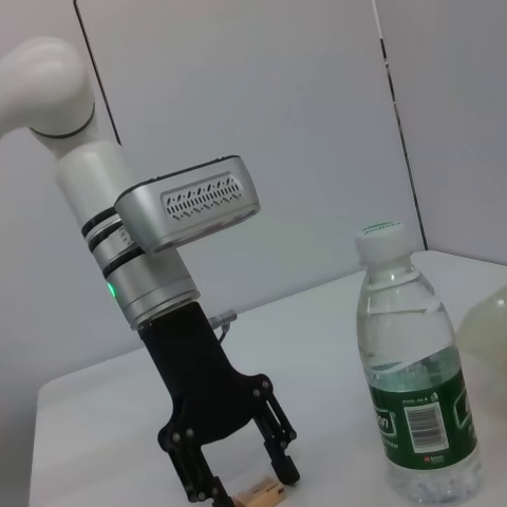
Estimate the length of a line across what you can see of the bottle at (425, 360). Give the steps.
Actual size ≈ 5.7 cm
Endpoints: (366, 374), (457, 353)
Size in the image = √((457 - 366)² + (374 - 353)²) = 93 px
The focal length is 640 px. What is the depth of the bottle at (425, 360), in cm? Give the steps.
Depth = focal length × actual size / size in the image = 640 × 5.7 / 93 = 39.2 cm
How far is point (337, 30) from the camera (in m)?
0.913
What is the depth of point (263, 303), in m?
0.944
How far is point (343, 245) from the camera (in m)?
0.966
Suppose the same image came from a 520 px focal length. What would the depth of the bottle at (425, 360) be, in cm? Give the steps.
Depth = focal length × actual size / size in the image = 520 × 5.7 / 93 = 31.9 cm
